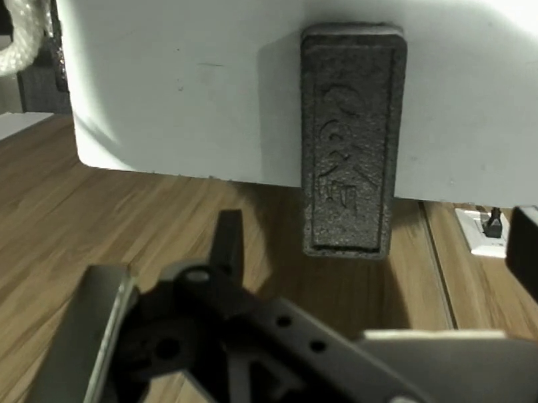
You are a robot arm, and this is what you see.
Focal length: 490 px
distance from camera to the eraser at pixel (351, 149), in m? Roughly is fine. Measured from the camera, the eraser at pixel (351, 149) is 0.25 metres away.
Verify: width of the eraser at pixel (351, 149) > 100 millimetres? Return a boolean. false
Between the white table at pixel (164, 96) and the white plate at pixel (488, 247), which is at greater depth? Measured from the camera, the farther of the white table at pixel (164, 96) and the white plate at pixel (488, 247) is the white plate.
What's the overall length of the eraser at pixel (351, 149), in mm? The maximum extent of the eraser at pixel (351, 149) is roughly 123 millimetres.
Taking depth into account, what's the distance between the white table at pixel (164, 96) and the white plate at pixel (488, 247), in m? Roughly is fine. The distance of the white table at pixel (164, 96) from the white plate at pixel (488, 247) is about 0.64 metres.
